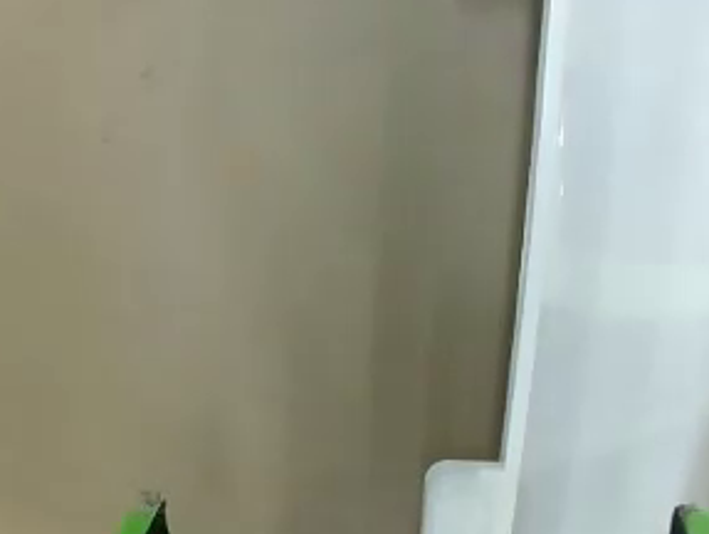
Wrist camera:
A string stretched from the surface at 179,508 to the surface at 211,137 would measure 9.1 cm.
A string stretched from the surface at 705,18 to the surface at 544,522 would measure 11.7 cm.
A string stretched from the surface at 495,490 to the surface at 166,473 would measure 8.0 cm.
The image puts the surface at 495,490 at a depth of 18.2 cm.
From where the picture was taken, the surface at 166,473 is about 21.1 cm away.
